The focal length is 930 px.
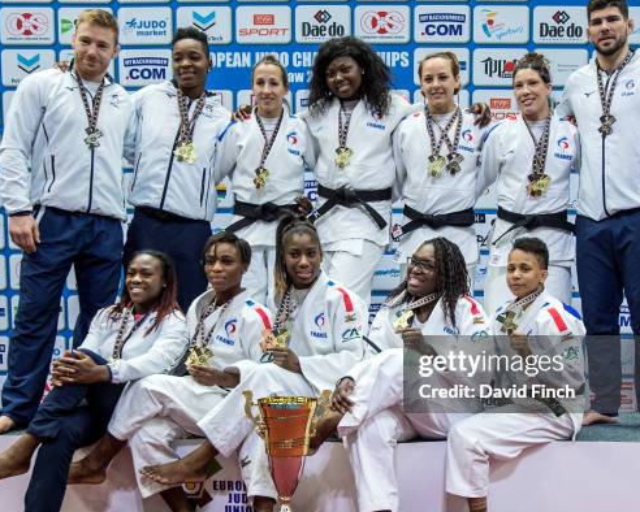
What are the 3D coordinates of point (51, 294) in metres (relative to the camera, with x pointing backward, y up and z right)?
(-4.59, -0.19, -1.31)

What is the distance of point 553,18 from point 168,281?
3.40 metres

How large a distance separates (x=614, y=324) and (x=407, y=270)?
116cm

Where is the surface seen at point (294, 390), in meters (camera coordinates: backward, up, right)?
(-4.02, -0.58, -0.11)

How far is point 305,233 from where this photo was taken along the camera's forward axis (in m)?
4.23

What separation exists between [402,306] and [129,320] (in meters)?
1.24

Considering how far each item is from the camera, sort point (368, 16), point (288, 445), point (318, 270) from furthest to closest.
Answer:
point (368, 16) → point (318, 270) → point (288, 445)

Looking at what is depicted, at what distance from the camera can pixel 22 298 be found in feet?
15.1

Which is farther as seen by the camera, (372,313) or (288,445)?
(372,313)

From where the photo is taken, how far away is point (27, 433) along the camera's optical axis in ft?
12.7

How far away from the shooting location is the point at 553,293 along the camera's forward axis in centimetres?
476

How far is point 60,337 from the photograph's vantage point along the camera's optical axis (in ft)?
21.6

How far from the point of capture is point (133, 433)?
3997 mm

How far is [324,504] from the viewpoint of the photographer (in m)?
4.08

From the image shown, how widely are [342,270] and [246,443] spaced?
4.06 feet

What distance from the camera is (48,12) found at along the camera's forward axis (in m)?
6.33

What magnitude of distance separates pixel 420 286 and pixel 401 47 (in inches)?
100

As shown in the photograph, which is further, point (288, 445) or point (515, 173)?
point (515, 173)

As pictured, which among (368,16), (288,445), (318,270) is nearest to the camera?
(288,445)

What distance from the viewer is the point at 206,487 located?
4103 millimetres

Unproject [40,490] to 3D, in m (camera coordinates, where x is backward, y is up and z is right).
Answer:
(-3.69, -0.93, -1.10)

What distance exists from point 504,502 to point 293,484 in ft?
3.18

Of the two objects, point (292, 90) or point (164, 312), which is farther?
point (292, 90)
